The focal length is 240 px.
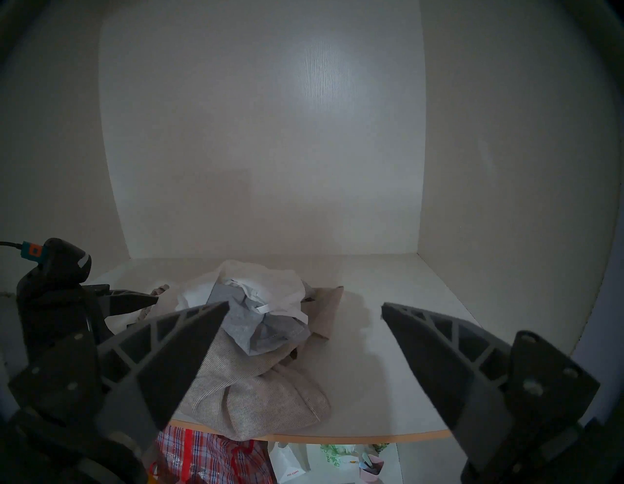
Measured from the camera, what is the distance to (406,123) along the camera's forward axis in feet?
1.904

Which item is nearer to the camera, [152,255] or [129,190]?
[129,190]

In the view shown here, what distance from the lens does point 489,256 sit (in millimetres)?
360

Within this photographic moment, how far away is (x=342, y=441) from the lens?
0.743 ft

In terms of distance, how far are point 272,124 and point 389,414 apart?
2.121 feet

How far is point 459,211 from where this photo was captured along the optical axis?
451mm

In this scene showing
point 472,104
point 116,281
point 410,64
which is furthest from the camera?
point 116,281

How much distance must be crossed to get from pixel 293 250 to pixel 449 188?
1.450 feet

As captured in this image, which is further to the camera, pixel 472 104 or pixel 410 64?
pixel 410 64

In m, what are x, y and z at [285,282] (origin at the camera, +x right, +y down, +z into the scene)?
(-0.032, 0.059, 0.318)

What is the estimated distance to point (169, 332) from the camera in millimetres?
76

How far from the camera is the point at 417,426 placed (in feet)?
0.746

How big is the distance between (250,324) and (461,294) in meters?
0.414

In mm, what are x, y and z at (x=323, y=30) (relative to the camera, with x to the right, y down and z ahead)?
(37, -517, 520)

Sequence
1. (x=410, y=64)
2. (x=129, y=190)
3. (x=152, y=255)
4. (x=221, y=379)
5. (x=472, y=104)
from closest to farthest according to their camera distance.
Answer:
(x=221, y=379) < (x=472, y=104) < (x=410, y=64) < (x=129, y=190) < (x=152, y=255)

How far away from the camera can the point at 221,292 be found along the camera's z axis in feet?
0.967

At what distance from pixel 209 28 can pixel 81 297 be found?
0.711 m

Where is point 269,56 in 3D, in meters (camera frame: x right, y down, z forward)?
(-0.098, -0.462, 0.550)

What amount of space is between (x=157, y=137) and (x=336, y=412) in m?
0.783

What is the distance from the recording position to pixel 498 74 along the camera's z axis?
28.6cm

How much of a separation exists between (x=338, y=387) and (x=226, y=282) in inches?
7.83

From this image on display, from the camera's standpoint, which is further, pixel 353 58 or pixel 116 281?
pixel 116 281

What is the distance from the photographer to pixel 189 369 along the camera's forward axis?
0.078 metres
